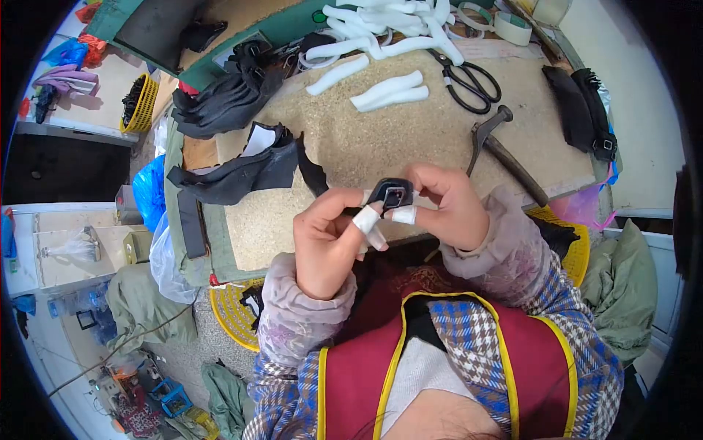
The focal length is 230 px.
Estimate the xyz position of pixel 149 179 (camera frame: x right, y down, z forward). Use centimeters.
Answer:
(-78.6, -16.8, 62.0)

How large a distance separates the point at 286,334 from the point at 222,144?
0.365 metres

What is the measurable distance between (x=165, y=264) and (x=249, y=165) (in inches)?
21.52

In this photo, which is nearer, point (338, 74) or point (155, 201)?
point (338, 74)

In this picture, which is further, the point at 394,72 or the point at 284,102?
the point at 284,102

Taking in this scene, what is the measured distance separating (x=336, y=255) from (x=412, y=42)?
374mm

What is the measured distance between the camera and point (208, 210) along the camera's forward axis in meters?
0.410

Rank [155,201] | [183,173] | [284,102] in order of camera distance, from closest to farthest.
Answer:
1. [183,173]
2. [284,102]
3. [155,201]

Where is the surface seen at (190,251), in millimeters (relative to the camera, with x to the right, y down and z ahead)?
(-352, 68, 413)

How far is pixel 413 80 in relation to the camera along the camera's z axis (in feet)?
0.958

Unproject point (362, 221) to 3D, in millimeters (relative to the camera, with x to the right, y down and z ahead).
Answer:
(14, 0, 198)

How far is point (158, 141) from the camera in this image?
0.590m

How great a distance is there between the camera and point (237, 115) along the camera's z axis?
31.9 cm

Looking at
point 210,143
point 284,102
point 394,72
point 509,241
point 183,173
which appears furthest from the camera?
point 210,143

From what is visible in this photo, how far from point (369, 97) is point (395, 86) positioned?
0.047 m

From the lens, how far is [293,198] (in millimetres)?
359

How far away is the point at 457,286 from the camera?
275 mm

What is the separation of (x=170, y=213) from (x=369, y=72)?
1.782 ft

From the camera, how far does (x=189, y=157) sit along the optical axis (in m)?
0.430

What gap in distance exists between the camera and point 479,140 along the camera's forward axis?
0.275 m

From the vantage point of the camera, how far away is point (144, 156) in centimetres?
143.3

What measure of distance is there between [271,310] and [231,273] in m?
0.267

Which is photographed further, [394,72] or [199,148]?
[199,148]
